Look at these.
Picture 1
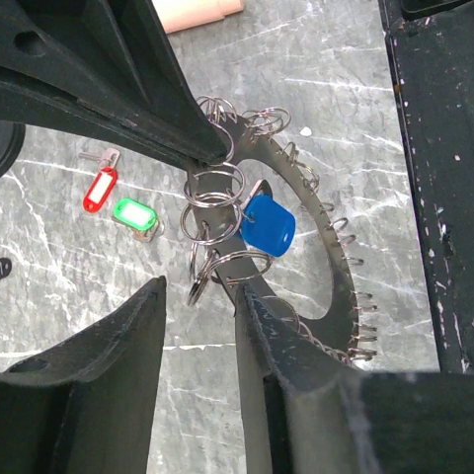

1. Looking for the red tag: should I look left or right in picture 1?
left
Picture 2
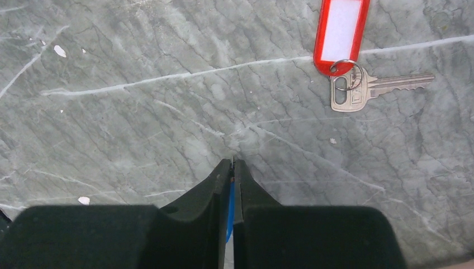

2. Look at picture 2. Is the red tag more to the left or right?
right
